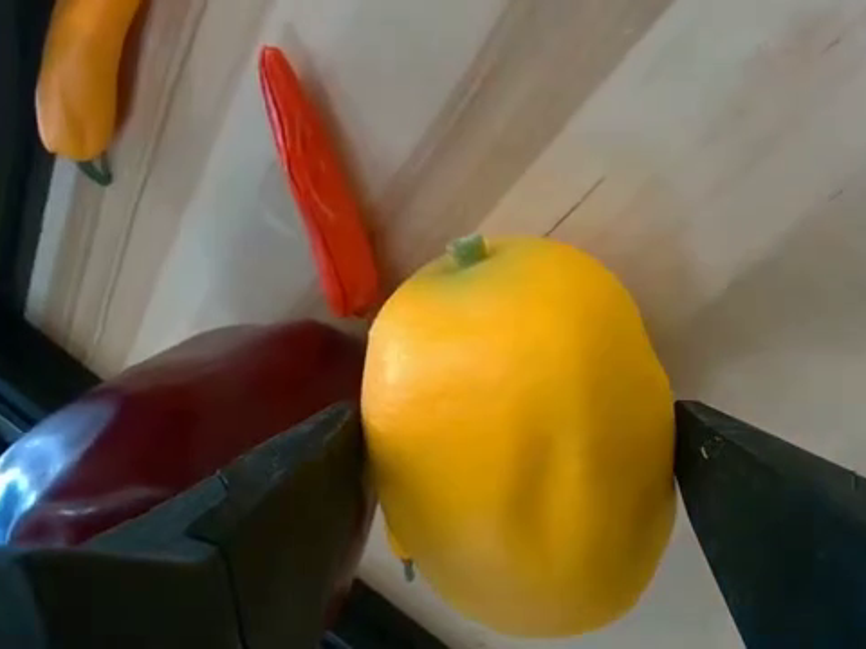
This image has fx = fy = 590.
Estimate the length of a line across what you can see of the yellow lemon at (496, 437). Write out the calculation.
True size: about 5.1 cm
Endpoints: (365, 437), (673, 437)
Size in the image = 673 - 365 = 308 px
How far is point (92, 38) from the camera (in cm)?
11.6
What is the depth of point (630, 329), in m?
0.090
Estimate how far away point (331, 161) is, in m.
0.119
